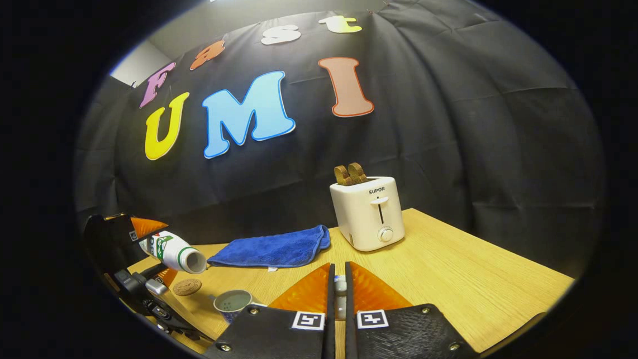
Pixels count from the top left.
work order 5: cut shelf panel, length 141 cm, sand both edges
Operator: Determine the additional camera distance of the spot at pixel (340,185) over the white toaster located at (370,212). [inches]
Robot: ~4.8 inches
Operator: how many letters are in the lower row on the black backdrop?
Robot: there are three letters in the lower row.
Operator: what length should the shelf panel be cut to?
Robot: the shelf panel should be cut to 141 cm.
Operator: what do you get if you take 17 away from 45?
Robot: you get 28
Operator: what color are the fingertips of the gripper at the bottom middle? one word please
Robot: orange
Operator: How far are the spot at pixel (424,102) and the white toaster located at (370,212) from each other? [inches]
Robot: ~20.2 inches
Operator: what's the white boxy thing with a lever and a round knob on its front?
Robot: it's a toaster.
